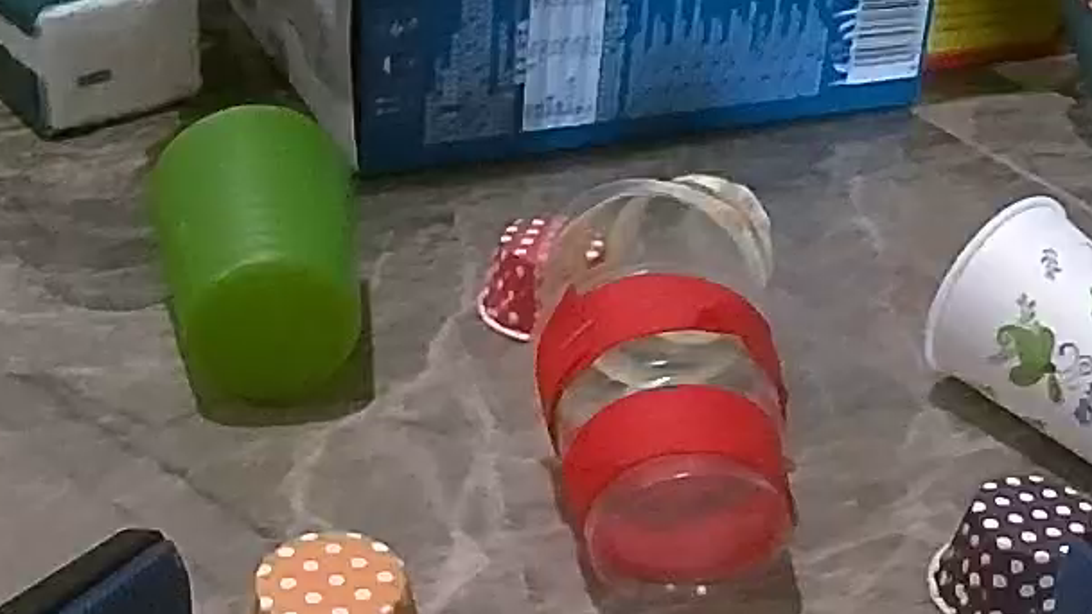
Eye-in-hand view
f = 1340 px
Width of the green plastic cup at column 255, row 182 please.
6.0 cm
What depth does the camera see the white paper cup at column 1044, row 320 at?
39.8 cm
